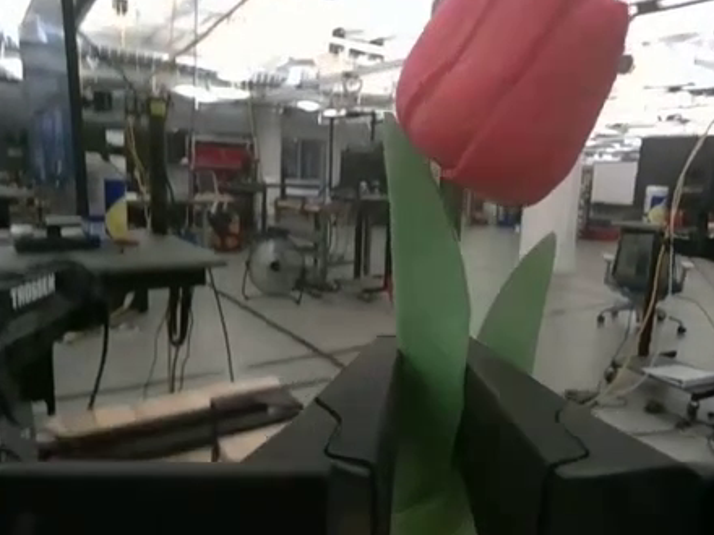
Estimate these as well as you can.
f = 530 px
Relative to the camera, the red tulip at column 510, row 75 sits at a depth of 0.09 metres.
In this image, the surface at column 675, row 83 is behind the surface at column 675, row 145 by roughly 1.54 metres.
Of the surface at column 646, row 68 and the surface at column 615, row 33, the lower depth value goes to the surface at column 615, row 33.
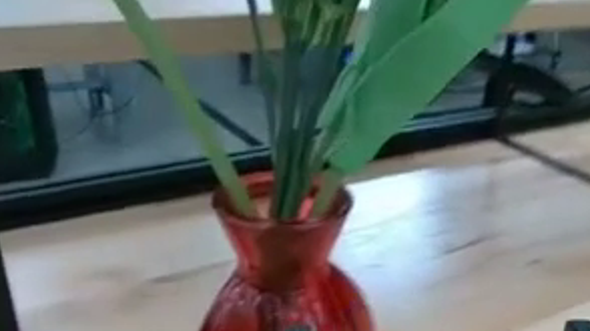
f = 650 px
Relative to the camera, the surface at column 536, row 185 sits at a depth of 0.47 metres.
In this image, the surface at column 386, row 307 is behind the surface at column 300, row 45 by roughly 0.15 metres.
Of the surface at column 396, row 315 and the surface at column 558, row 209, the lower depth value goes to the surface at column 396, row 315.
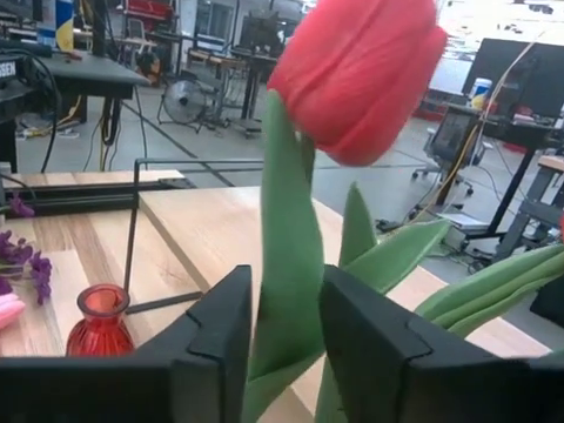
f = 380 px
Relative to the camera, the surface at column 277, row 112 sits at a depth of 0.09 metres.
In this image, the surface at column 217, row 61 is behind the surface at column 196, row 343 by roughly 4.49 metres.
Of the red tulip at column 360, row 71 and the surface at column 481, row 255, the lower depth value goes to the red tulip at column 360, row 71.
